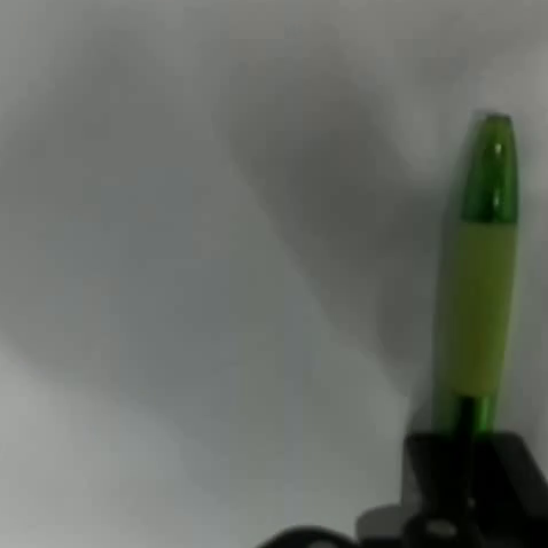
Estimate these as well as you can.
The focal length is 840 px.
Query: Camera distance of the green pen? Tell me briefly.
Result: Roughly 14.6 cm.
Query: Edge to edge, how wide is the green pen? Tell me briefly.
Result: Looks like 1.2 cm.
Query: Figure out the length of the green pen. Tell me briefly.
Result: 5.7 cm.
